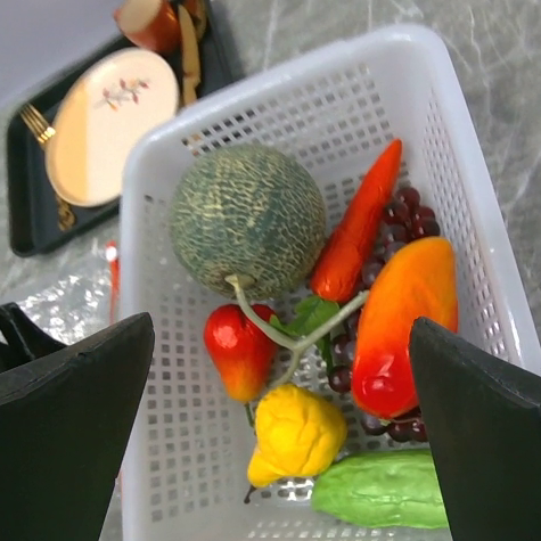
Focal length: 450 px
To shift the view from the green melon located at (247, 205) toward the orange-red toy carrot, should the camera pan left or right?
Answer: right
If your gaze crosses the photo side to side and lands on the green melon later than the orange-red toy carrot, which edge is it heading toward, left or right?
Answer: left
